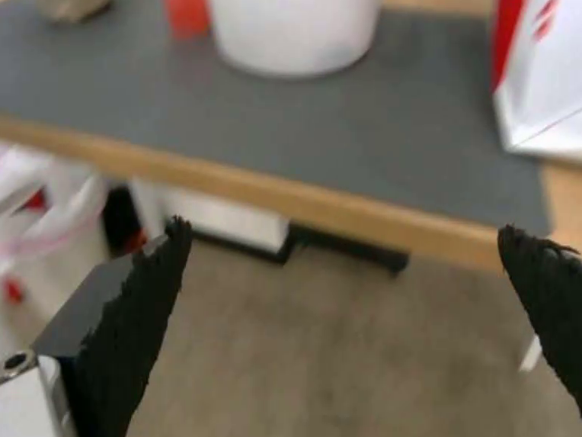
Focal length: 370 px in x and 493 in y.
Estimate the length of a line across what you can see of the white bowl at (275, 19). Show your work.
Physical size ≈ 18.8 cm
Edge pixels: (210, 19), (378, 19)
Size in pixels = 378 − 210 = 168 px
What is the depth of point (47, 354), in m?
0.070
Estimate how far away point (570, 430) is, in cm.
99.9
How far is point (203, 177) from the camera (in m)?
0.312
